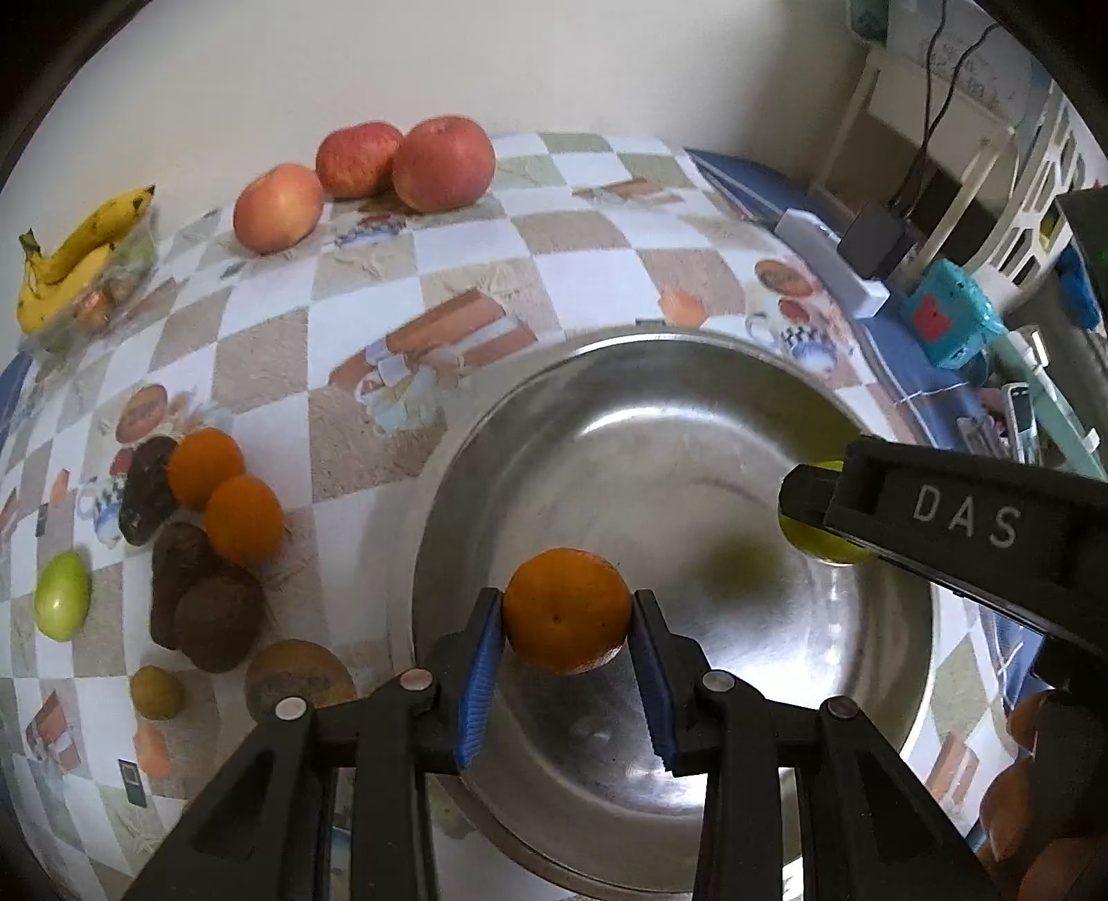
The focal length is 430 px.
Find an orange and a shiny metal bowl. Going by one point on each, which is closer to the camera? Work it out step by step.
Orange: at (567, 601), depth ≈ 10.7 cm
Shiny metal bowl: at (648, 448), depth ≈ 18.6 cm
Comparison: 10.7 < 18.6
Answer: orange
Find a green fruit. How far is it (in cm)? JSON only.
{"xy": [809, 539], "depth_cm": 13.1}
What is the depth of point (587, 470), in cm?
17.8
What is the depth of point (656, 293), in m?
0.226
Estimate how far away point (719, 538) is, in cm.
17.4
